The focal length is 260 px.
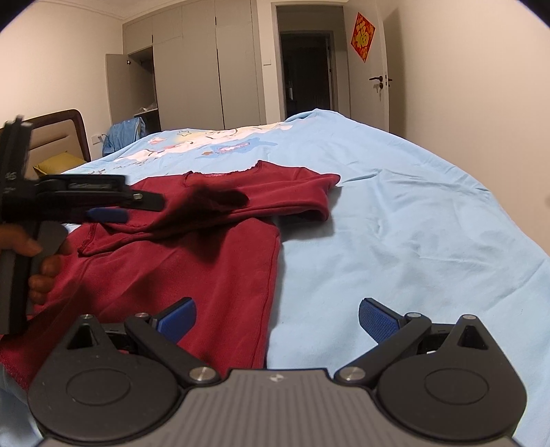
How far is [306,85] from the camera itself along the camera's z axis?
3.74 metres

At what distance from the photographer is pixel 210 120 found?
261.5 cm

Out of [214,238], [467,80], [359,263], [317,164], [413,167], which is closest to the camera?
[359,263]

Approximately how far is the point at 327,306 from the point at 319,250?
0.07 metres

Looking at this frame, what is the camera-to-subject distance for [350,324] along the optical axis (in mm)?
176

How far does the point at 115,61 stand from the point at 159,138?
79.17 inches

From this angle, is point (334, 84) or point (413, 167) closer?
point (413, 167)

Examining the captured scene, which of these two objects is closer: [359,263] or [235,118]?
[359,263]

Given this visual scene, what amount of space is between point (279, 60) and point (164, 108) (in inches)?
57.28

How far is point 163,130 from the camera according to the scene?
2.65 meters

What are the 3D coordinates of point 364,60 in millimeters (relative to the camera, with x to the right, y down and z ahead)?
(826, -1711, 1908)

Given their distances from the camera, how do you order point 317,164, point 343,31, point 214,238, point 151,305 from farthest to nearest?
point 343,31
point 317,164
point 214,238
point 151,305

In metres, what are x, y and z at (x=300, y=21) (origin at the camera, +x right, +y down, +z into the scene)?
(0.328, -3.209, 2.724)

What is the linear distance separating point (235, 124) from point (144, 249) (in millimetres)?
2746

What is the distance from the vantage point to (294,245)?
0.27 meters

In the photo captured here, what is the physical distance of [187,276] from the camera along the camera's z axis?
0.709 feet

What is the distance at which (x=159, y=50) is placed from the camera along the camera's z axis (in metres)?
2.17

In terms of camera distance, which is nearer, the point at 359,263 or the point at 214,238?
the point at 359,263

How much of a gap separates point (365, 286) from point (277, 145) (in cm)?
62.4

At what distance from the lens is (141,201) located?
0.657ft

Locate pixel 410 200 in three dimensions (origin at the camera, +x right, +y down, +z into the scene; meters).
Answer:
(0.190, -0.055, 0.328)

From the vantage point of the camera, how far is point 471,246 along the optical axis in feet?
0.70

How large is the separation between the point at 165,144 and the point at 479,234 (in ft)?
5.03
